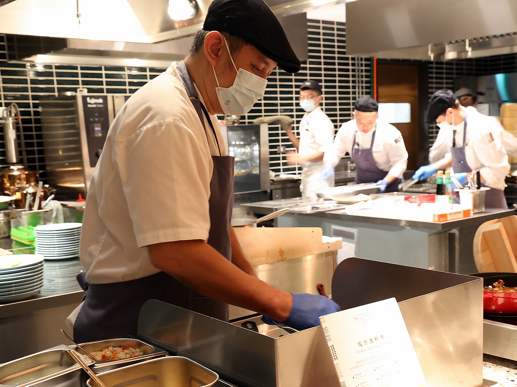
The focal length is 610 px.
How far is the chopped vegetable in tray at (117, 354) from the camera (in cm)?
131.2
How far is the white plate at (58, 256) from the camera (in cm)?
307.6
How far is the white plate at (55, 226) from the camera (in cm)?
304.3
